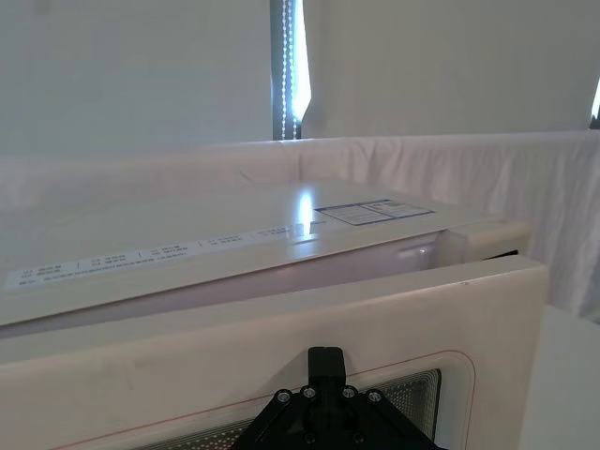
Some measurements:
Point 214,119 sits 72.3 centimeters from the camera.
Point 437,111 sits 93.5 centimeters from the camera.
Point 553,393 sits 46.3 centimeters from the camera.
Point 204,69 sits 69.2 centimeters from the camera.
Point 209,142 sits 72.7 centimeters from the camera.
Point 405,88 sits 88.2 centimeters from the camera.
